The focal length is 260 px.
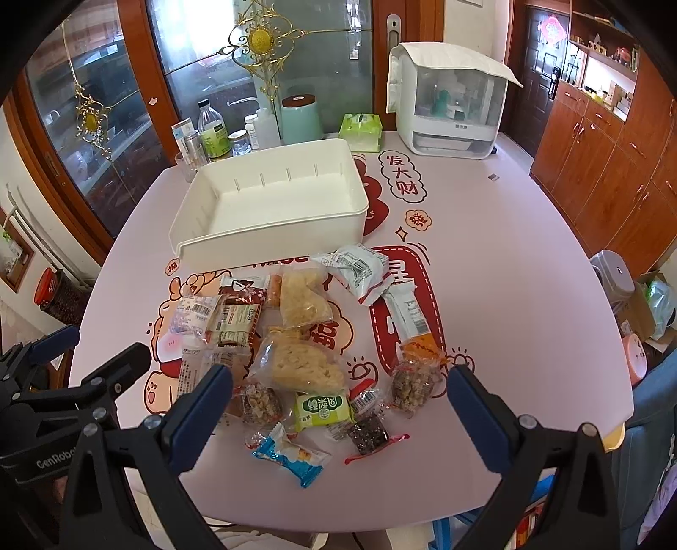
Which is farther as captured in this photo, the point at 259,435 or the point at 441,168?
the point at 441,168

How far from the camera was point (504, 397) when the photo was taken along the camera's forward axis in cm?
27.1

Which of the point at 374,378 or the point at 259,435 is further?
the point at 374,378

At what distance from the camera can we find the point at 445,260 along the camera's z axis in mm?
392

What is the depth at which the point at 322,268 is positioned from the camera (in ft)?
1.30

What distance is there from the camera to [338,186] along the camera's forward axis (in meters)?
0.50

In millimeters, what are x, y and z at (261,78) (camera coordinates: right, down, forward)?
(-219, -593, 516)

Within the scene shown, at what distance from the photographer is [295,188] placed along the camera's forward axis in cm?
51.1

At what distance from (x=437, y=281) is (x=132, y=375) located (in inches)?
14.96

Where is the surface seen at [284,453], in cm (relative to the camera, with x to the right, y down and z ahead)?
(-5.8, 17.1, 23.0)

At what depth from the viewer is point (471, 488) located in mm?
214

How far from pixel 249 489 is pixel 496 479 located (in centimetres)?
30.5

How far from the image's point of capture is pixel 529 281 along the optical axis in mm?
362

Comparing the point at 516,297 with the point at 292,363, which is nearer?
the point at 292,363

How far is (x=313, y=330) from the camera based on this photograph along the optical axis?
13.47 inches

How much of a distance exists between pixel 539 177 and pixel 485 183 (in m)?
1.88

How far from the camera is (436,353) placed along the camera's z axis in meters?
0.28

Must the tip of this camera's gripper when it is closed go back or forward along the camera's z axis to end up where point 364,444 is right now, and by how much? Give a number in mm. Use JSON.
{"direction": "forward", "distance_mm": 117}

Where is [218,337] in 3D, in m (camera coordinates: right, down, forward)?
(-0.168, 0.064, 0.326)

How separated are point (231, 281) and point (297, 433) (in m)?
0.24

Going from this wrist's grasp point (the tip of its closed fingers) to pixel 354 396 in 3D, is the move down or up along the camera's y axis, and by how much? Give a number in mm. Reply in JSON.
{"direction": "down", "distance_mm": 89}

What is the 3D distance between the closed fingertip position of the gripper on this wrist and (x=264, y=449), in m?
0.19

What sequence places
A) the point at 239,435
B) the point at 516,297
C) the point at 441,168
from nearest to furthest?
the point at 239,435 → the point at 516,297 → the point at 441,168

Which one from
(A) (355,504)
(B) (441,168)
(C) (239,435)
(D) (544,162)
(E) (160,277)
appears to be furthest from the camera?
(D) (544,162)

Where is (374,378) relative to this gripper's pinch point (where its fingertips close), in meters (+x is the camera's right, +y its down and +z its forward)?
(0.042, 0.070, 0.175)

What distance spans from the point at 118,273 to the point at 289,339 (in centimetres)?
47.6

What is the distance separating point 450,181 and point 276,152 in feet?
1.26
